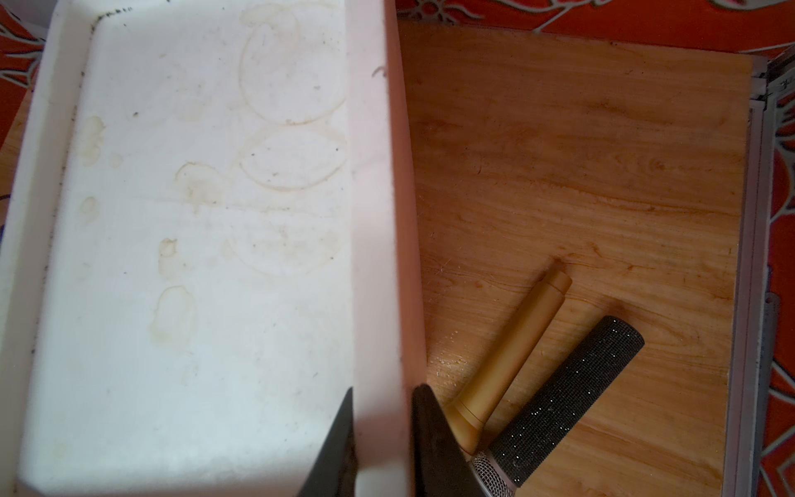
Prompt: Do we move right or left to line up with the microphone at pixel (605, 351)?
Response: right

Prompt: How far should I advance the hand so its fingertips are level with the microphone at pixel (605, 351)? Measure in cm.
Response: 14.2

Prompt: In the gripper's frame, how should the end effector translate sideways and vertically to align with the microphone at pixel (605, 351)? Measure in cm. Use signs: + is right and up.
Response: (21.3, -12.4)

